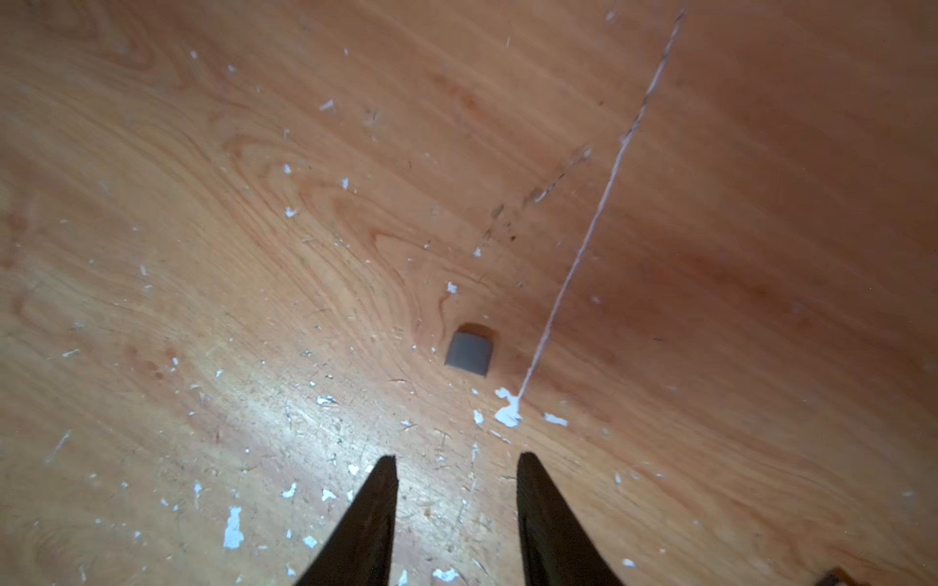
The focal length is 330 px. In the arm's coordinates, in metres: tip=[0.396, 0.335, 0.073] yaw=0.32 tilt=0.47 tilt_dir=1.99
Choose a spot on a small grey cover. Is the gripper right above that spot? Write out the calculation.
Small grey cover: pixel (469, 355)
Spot straight below the gripper: (467, 406)
Gap right in the picture ≈ 0.001 m
Gap up in the picture ≈ 0.023 m
Picture right, in the arm's axes = (cos(yaw), sin(yaw)) = (cos(0.32), sin(0.32)) = (0.949, 0.315)
Picture up, in the arm's axes = (-sin(yaw), cos(yaw)) = (-0.315, 0.949)
Move = gap right * picture right + gap up * picture up = 0.001 * (0.949, 0.315) + 0.023 * (-0.315, 0.949) = (-0.006, 0.022) m
Goal = tip + move = (0.396, 0.335) + (-0.006, 0.022) = (0.390, 0.357) m
Length of the move = sqrt((-0.006)^2 + 0.022^2) = 0.023 m
Lined up (within 0.02 m)? 0.023 >= 0.02, so no
